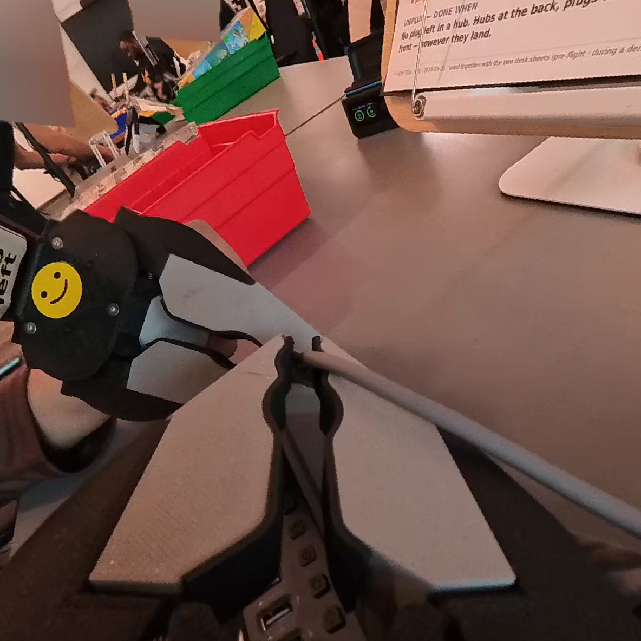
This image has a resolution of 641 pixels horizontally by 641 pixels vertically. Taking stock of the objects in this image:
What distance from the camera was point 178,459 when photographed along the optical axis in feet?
0.267

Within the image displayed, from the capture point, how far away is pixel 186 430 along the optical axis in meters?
0.090

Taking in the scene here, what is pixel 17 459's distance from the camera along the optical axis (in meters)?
0.279

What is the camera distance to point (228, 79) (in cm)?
125.0

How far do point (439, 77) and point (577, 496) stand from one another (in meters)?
0.273

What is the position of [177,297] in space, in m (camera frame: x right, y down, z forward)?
(-0.063, -0.008, 0.190)

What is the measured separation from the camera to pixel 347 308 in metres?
0.331

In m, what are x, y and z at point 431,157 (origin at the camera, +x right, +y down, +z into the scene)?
(0.109, -0.156, 0.467)

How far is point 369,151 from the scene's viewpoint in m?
0.560

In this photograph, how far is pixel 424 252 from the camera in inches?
13.50

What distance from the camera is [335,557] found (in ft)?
0.232

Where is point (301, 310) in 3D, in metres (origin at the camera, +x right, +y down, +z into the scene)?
(-0.017, -0.005, 0.357)

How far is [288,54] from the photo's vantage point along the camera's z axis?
233.5 cm

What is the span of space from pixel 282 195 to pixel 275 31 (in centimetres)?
240.2
